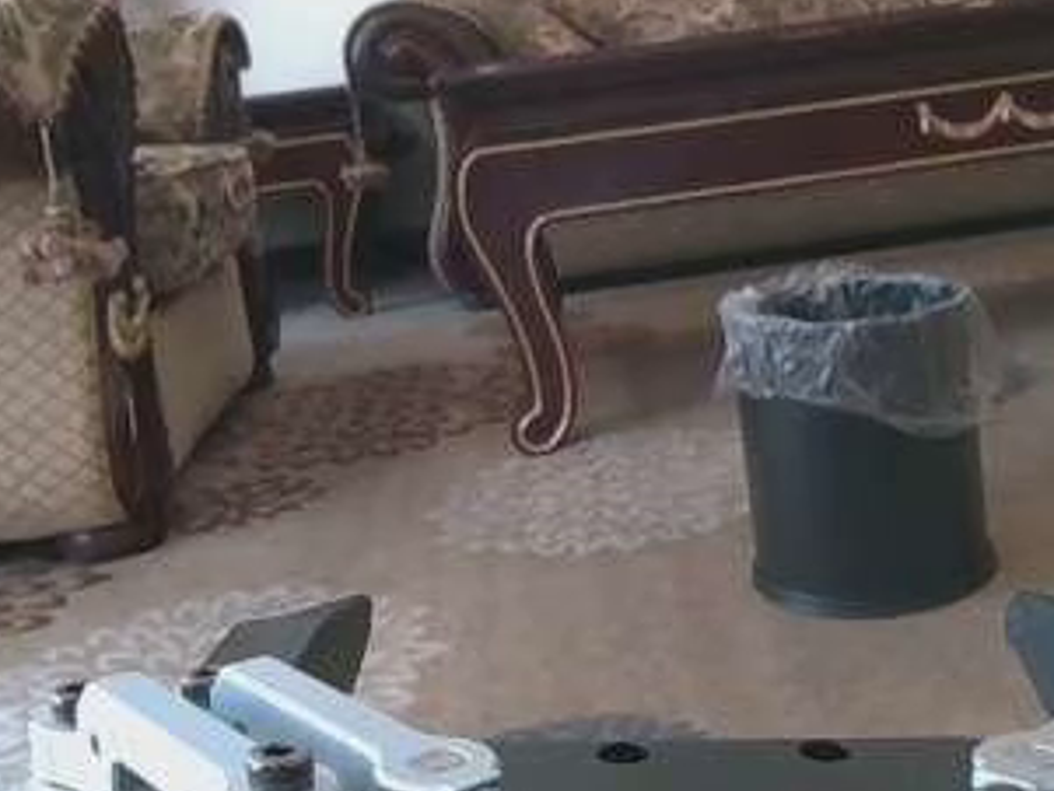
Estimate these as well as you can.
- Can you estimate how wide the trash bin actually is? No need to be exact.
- about 8in
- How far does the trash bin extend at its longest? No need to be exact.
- about 13in
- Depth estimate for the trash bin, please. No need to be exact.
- about 45in
